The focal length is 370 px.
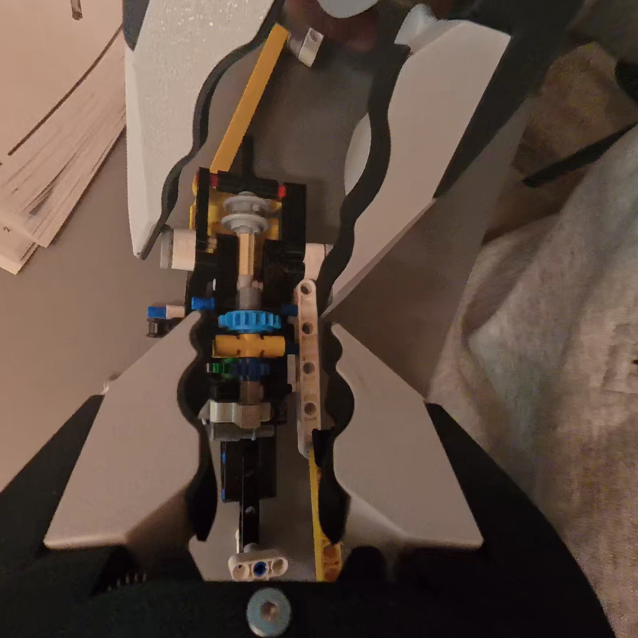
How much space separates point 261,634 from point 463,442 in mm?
56

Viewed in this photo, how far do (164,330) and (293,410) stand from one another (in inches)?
2.93

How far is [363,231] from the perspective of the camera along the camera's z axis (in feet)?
0.432

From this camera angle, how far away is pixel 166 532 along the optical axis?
59mm

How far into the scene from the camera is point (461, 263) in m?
0.237

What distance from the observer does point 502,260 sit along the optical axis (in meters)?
0.268

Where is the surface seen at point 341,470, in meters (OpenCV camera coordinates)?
(0.004, 0.030, 0.073)

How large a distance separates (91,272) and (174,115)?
8.6 centimetres

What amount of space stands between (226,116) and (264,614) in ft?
0.659

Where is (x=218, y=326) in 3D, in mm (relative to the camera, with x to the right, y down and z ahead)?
(-36, 3, 130)

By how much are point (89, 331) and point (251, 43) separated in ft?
0.401

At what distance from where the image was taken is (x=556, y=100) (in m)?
1.372

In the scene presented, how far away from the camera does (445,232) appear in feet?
0.768

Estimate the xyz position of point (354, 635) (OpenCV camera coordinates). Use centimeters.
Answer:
(0.4, 4.1, 4.5)

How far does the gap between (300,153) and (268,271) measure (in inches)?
3.33

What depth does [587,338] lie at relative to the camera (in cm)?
14.8

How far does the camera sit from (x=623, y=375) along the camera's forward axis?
0.443 feet

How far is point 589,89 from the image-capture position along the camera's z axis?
1.438m
